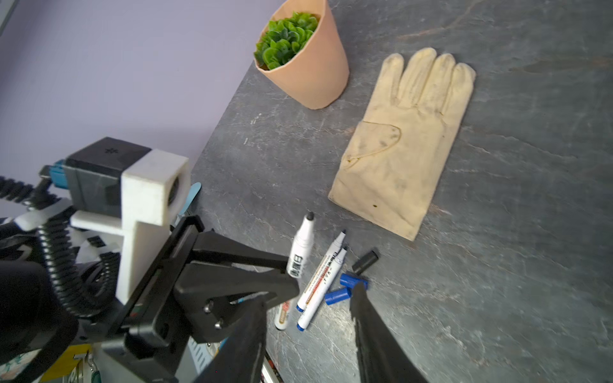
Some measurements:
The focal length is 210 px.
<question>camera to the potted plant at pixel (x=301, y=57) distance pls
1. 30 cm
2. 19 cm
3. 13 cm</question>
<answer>1</answer>
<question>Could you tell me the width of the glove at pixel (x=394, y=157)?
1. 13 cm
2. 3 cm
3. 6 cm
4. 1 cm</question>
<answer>1</answer>
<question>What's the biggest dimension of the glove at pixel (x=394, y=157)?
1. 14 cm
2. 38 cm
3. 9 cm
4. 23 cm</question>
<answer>4</answer>
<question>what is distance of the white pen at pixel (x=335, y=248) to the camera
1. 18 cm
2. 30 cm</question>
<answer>2</answer>
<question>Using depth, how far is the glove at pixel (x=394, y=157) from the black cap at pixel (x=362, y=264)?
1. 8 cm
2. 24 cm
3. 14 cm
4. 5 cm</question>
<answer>3</answer>
